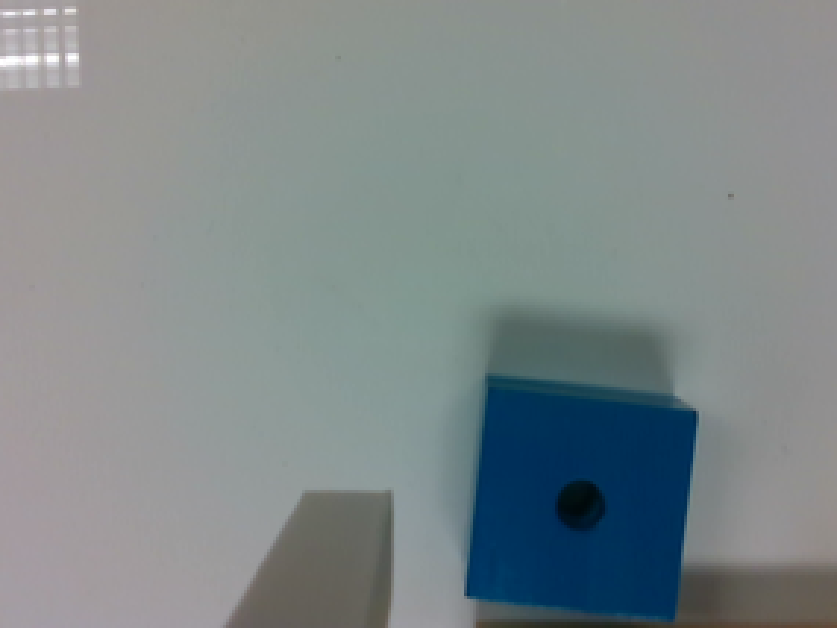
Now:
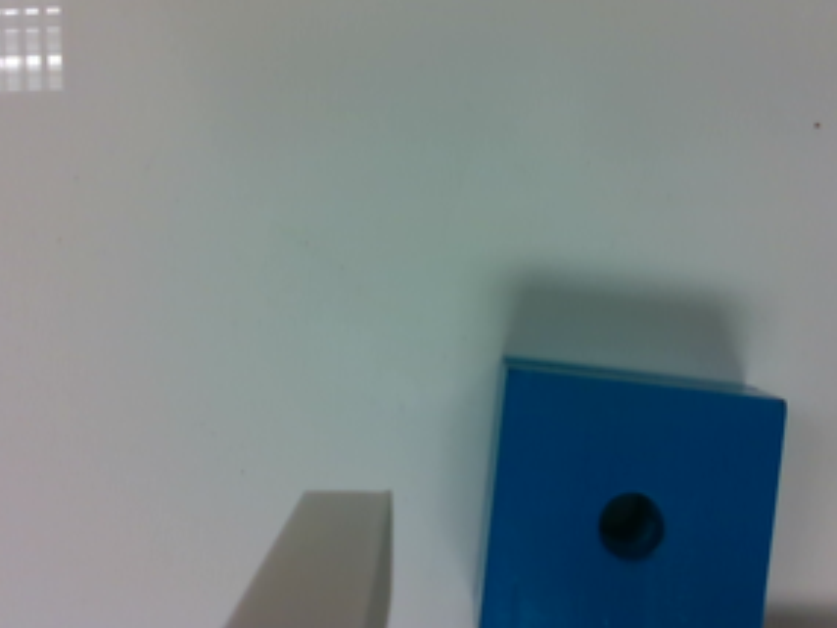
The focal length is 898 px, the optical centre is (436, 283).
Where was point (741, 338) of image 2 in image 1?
[671, 360]
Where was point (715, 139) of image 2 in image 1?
[650, 204]
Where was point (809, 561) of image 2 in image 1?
[724, 534]
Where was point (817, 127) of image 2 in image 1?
[731, 195]
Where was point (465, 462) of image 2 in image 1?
[455, 456]
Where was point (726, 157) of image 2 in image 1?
[659, 218]
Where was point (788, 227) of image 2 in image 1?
[708, 273]
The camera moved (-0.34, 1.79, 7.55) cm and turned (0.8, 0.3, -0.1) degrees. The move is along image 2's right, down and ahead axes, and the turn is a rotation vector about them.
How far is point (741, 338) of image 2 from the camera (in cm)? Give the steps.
Match in image 1: (671, 360)
Lens distortion: small
Without the rotation = (671, 360) rotated by (-0.8, -0.3, 0.1) degrees = (666, 373)
Parallax in x = 666 - 741 = -75 px
Pixels from centre = 666 - 436 = 230 px
Depth = (focal length * move right - pixels from centre * move ahead) / parallax = (898 * (-0.34) - 230 * 7.55) / (-75) = (-305.32 - 1736.5) / (-75) = -2041.82 / (-75) = 27.2 cm
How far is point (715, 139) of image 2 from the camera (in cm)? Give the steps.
Match in image 1: (650, 204)
Lens distortion: small
Without the rotation = (650, 204) rotated by (-0.8, -0.3, 0.1) degrees = (645, 217)
Parallax in y = 217 - 139 = 78 px
Pixels from centre = 217 - 283 = -66 px
Depth = (focal length * move down - pixels from centre * move ahead) / parallax = (898 * 1.79 - (-66) * 7.55) / 78 = (1607.42 - (-498.3)) / 78 = 2105.72 / 78 = 27.0 cm
